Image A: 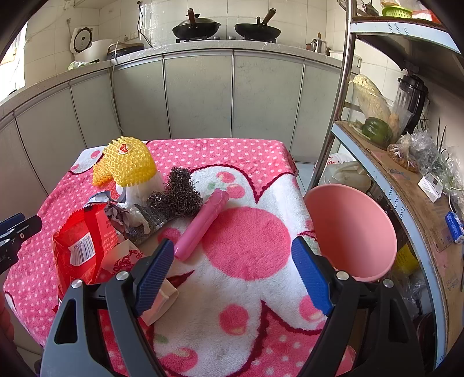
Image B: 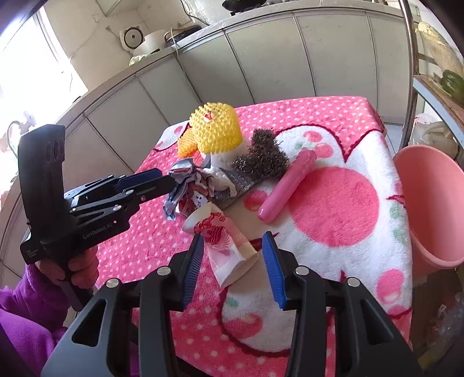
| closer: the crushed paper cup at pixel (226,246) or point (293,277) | point (293,277) |
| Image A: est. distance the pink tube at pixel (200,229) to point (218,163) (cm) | 15.6 |
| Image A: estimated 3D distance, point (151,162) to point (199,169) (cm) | 13.4 |
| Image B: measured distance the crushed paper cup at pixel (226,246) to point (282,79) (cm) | 101.7 |
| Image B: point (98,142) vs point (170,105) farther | point (170,105) |
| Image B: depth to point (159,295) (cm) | 6.0 |
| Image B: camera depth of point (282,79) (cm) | 85.0 |
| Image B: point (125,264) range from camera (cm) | 23.2 |
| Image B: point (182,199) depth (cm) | 20.4 |
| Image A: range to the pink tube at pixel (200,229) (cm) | 20.5 |
